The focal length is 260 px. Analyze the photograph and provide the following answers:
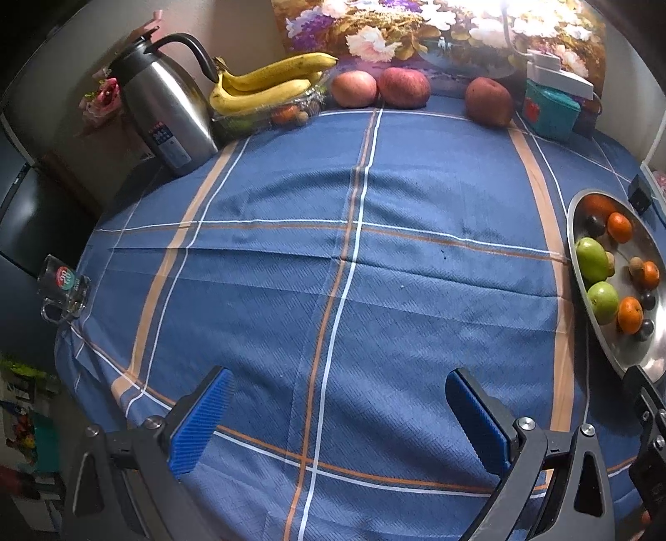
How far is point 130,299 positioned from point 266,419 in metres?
0.26

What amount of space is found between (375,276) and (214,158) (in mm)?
343

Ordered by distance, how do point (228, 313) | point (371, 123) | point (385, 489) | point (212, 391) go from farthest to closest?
point (371, 123), point (228, 313), point (385, 489), point (212, 391)

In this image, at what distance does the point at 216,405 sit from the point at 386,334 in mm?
135

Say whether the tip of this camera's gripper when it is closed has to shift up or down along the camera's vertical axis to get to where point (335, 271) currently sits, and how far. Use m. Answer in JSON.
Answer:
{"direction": "up", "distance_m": 0.053}

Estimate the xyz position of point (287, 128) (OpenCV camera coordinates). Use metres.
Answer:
(-0.077, -0.252, 0.329)

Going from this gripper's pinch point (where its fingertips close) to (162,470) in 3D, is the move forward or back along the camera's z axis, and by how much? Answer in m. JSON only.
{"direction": "back", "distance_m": 0.087}

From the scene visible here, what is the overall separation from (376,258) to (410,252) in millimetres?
30

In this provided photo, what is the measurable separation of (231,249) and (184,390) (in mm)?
153

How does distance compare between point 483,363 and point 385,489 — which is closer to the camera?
point 385,489

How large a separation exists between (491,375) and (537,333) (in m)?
0.06

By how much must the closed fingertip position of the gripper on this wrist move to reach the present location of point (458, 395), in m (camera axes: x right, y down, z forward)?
(0.052, 0.009, -0.037)

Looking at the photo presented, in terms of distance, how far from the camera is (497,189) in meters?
0.22

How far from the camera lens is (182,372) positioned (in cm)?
21.1

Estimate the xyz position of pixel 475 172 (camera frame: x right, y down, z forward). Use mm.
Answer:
(153, -134, 230)

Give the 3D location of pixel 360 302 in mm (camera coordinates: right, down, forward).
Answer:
(19, 8, 206)

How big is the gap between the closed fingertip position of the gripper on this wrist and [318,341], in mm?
71

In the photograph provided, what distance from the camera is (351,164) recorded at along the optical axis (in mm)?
269

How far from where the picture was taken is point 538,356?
0.514 feet

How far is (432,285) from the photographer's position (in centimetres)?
19.9

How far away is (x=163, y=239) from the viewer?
292mm

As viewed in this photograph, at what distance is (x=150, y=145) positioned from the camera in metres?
0.28

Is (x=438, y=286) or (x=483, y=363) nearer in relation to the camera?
(x=483, y=363)

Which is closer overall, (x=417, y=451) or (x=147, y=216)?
(x=417, y=451)

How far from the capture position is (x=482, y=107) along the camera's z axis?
24.0cm

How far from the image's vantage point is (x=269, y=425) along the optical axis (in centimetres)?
17.9

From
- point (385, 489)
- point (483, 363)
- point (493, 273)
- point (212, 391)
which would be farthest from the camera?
point (493, 273)
